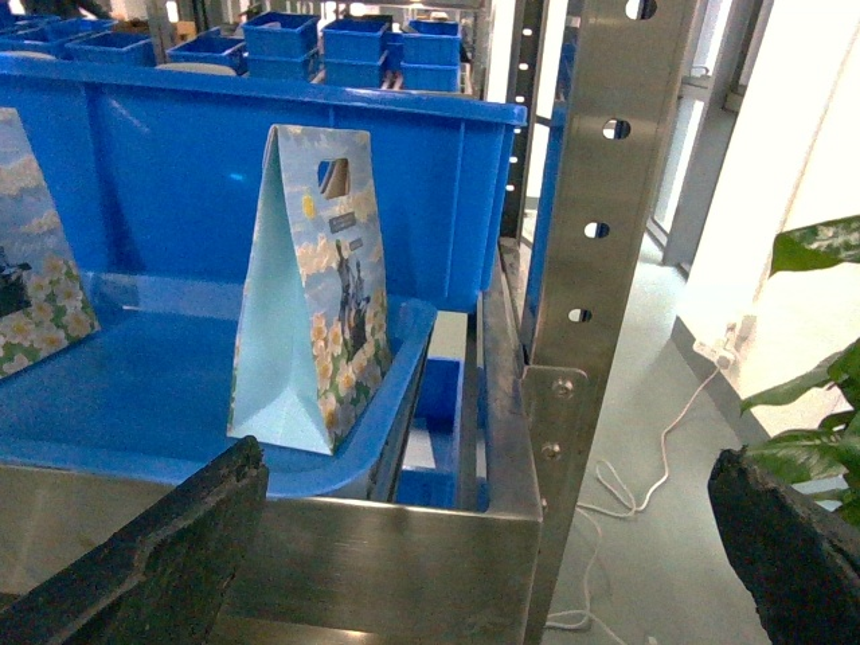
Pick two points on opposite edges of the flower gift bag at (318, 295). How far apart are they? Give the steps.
Real size ≈ 16.2 cm
Edges: (303, 449), (335, 130)
Size in the image = sqrt((335 - 303)^2 + (449 - 130)^2) = 321 px
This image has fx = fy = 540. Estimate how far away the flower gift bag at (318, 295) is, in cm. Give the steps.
Distance = focal length * real size / size in the image = 540 * 16.2 / 321 = 27.3 cm
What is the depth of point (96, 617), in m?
0.060
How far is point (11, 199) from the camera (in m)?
0.335
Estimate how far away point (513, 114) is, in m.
0.398
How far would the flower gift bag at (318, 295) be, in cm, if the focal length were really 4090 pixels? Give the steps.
Distance = focal length * real size / size in the image = 4090 * 16.2 / 321 = 206.4 cm
